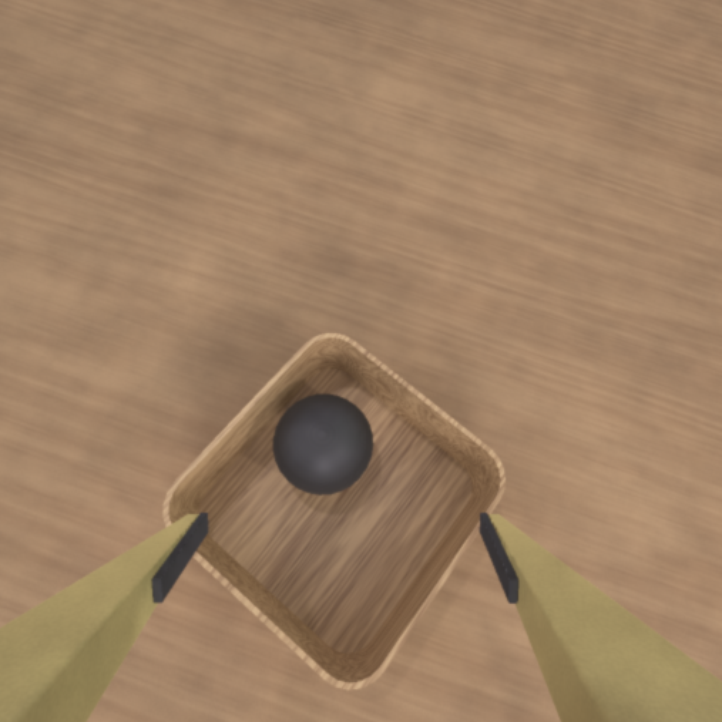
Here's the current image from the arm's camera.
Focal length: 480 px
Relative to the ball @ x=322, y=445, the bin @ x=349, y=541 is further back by 4.0 centimeters.
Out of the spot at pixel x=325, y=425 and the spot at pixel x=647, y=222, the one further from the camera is the spot at pixel x=647, y=222.
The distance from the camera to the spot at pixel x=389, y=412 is 33.0 centimeters.
